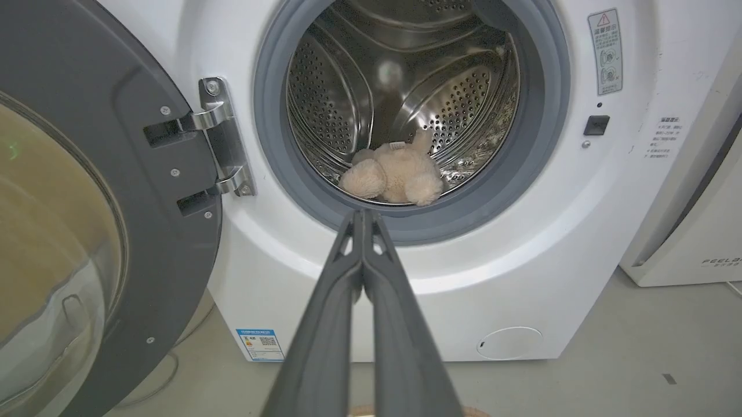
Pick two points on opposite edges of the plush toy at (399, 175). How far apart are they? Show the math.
True size ≈ 16.8 cm
Edges: (342, 188), (437, 167)
Size in pixels = √((437 − 342)² + (188 − 167)²) = 97 px
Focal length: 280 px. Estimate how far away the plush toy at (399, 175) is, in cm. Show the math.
Distance = focal length × true size ÷ size in pixels = 280 × 16.8 ÷ 97 = 48.5 cm
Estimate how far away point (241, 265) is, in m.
0.414
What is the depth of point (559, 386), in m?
0.521
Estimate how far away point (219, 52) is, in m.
0.282
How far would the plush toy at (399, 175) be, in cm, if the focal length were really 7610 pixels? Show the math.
Distance = focal length × true size ÷ size in pixels = 7610 × 16.8 ÷ 97 = 1318.0 cm
